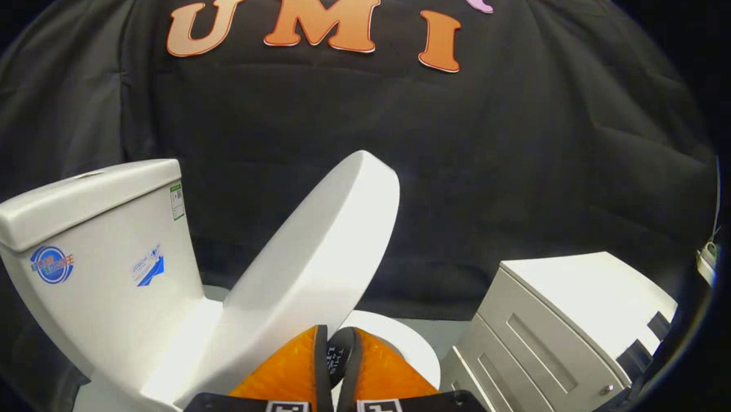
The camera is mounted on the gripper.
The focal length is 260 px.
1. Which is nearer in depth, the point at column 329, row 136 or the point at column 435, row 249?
point at column 329, row 136
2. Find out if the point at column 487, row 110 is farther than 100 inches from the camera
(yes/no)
No
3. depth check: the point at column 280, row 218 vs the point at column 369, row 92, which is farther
point at column 280, row 218
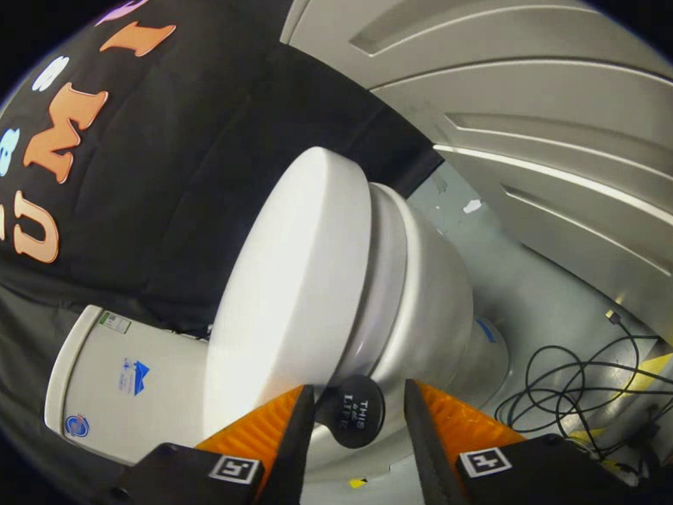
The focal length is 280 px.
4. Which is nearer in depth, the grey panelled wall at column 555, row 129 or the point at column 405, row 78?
grey panelled wall at column 555, row 129
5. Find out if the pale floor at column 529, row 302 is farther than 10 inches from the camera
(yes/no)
Yes
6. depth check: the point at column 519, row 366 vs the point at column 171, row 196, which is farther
point at column 171, row 196
